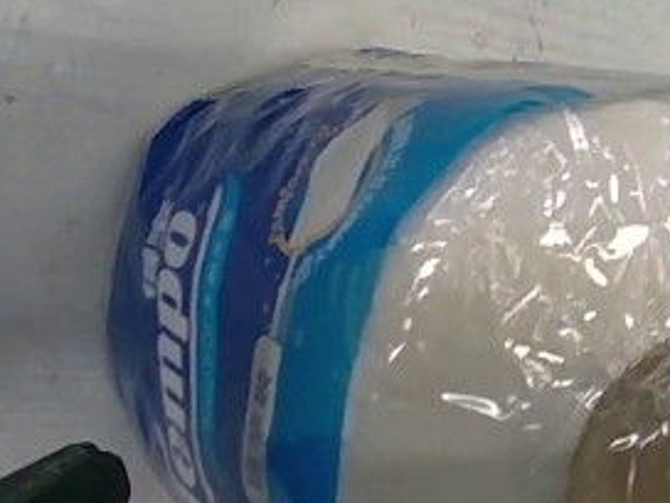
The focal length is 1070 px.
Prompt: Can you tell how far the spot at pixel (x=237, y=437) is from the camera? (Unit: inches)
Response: 5.8

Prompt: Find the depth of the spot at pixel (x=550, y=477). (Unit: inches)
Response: 5.2

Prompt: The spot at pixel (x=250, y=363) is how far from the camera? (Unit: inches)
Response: 5.7

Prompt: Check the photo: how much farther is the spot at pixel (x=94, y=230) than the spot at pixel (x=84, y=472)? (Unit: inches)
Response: 3.0

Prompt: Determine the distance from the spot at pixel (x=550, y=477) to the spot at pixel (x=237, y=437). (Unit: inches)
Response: 1.7

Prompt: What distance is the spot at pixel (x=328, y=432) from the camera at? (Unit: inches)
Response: 4.8

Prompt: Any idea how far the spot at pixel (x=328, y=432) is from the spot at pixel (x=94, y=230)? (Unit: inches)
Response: 4.2

